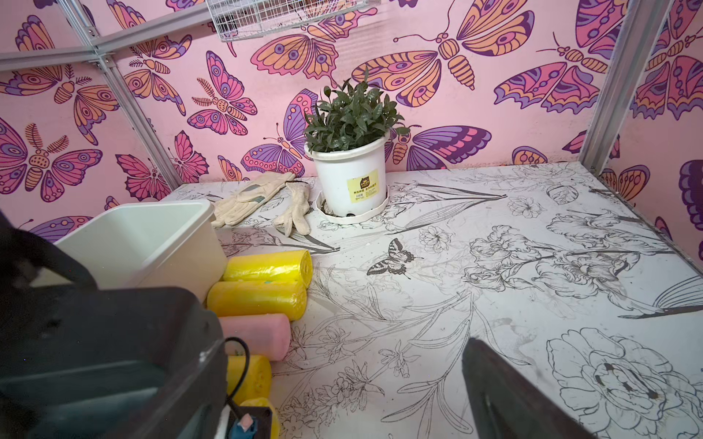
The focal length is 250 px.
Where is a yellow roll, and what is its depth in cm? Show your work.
Pixel: (242, 297)
Edge pixels: (207, 298), (306, 301)
Span in the image = √((306 − 207)² + (301 − 298)²) = 99 px
Actual span ≈ 13.9 cm
Distance = focal length × actual span ÷ span in the image = 250 × 13.9 ÷ 99 = 35.1 cm
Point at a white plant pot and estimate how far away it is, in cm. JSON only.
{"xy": [350, 171], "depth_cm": 44.4}
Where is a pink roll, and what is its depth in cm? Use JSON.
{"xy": [264, 331], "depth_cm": 29.3}
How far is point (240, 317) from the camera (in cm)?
32.3
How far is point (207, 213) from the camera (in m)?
0.338
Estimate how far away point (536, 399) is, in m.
0.065
